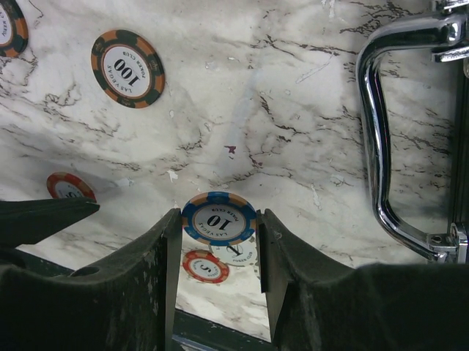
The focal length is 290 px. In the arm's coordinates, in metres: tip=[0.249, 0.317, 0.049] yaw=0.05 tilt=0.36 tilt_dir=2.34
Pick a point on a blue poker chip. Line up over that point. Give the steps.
Blue poker chip: pixel (218, 219)
Spot straight below the gripper: (225, 215)
Error right in the image: about -0.003 m
Error up in the image: about 0.000 m
Image right, in the arm's axes = (cos(yaw), sin(yaw)) = (cos(0.05), sin(0.05)) = (0.999, 0.050)
Image up, in the arm's axes = (-sin(yaw), cos(yaw)) = (-0.050, 0.999)
Move = error right * image right + error up * image up = -0.003 * (0.999, 0.050) + 0.000 * (-0.050, 0.999) = (-0.003, 0.000) m
Target = tip + move = (0.249, 0.317) + (-0.003, 0.000) = (0.246, 0.317) m
Length of the move = sqrt((-0.003)^2 + 0.000^2) = 0.003 m
Lined up to begin with (within 0.02 m)? 0.003 < 0.02, so yes
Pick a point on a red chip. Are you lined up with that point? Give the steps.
Red chip: pixel (64, 186)
Spot straight below the gripper: (225, 215)
Error right in the image: about -0.139 m
Error up in the image: about -0.026 m (measured parallel to the ground, though from here the point appears above the landing spot)
Image right, in the arm's axes = (cos(yaw), sin(yaw)) = (cos(0.05), sin(0.05)) = (0.999, 0.050)
Image up, in the arm's axes = (-sin(yaw), cos(yaw)) = (-0.050, 0.999)
Move = error right * image right + error up * image up = -0.139 * (0.999, 0.050) + (-0.026) * (-0.050, 0.999) = (-0.138, -0.033) m
Target = tip + move = (0.249, 0.317) + (-0.138, -0.033) = (0.111, 0.284) m
Length of the move = sqrt((-0.138)^2 + (-0.033)^2) = 0.142 m
Lined up (within 0.02 m)? 0.142 >= 0.02, so no
